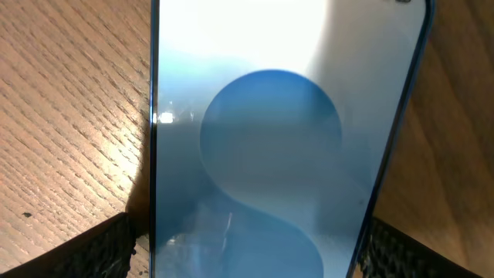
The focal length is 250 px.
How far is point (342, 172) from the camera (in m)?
0.089
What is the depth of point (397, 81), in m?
0.080
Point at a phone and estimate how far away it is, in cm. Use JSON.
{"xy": [283, 73], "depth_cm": 7.9}
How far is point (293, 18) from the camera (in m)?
0.074
